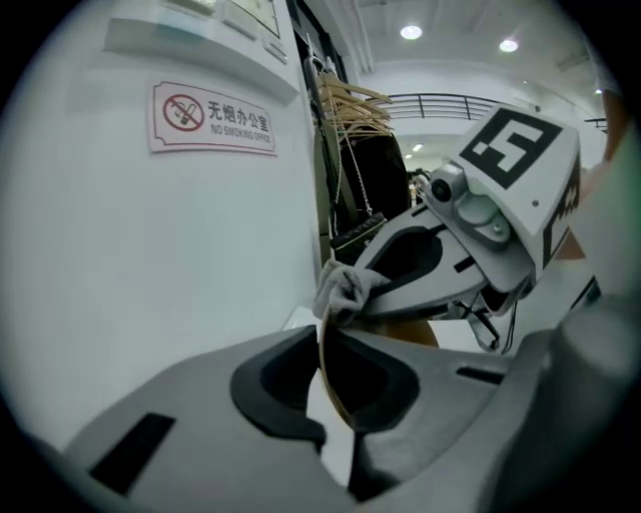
**Question:** which is deeper point (249, 218) or the cloth at (343, 292)
**Answer:** Point (249, 218).

**Question:** which is deeper point (294, 195) or point (426, 231)
**Answer:** Point (294, 195).

**Question:** which is deeper point (188, 248) or point (232, 235)
**Answer:** Point (232, 235).

**Question:** Point (191, 206) is how far from the camera?
**Answer:** 15.8 cm.

**Question:** dist the cloth at (343, 292) to point (195, 149)?
**Answer:** 25.8 cm.

